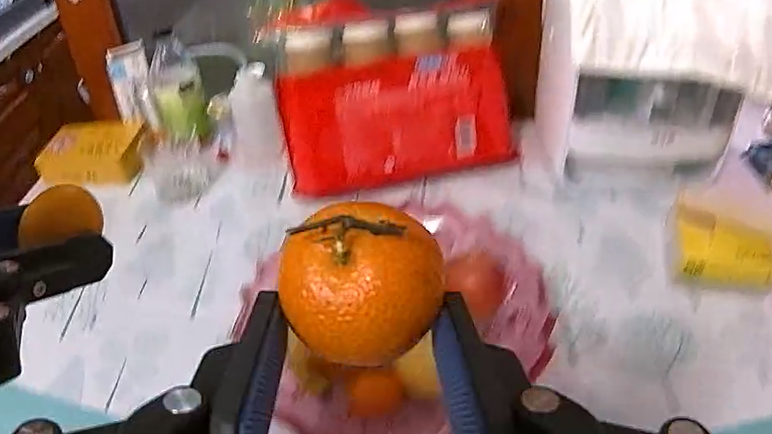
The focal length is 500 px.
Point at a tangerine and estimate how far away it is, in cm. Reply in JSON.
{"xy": [358, 269], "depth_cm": 10.5}
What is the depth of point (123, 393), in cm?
43.1
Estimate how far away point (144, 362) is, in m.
0.46
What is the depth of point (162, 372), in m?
0.45
